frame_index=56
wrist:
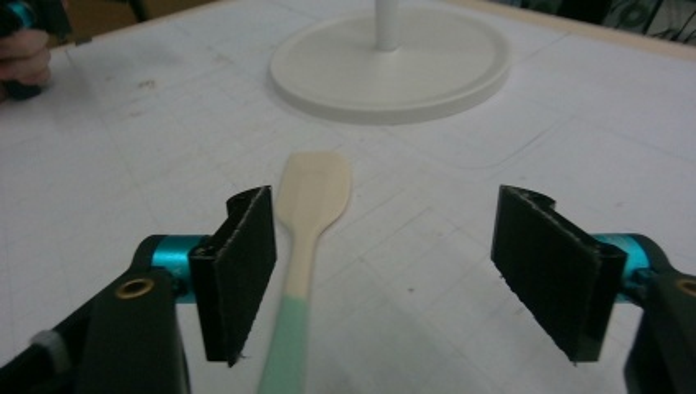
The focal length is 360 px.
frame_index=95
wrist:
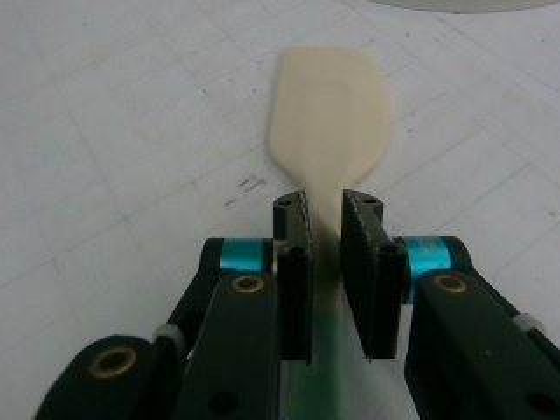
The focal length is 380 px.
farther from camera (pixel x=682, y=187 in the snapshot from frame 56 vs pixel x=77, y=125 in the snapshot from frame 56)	pixel x=77, y=125 in the snapshot from frame 56
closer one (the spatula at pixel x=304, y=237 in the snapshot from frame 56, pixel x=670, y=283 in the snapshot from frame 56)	pixel x=670, y=283 in the snapshot from frame 56
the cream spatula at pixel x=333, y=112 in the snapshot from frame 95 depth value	0.14 m
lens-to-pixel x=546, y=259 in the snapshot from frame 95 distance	0.11 m
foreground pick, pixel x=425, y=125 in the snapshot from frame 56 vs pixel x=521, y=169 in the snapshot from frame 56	pixel x=521, y=169 in the snapshot from frame 56
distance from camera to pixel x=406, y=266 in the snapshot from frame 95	0.07 m
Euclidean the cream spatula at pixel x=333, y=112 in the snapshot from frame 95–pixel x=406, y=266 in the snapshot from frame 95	0.08 m
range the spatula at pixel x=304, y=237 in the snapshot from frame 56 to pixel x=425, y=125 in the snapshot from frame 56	0.12 m
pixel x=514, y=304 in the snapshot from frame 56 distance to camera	0.15 m
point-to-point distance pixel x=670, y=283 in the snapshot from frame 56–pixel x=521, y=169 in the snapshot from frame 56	0.16 m
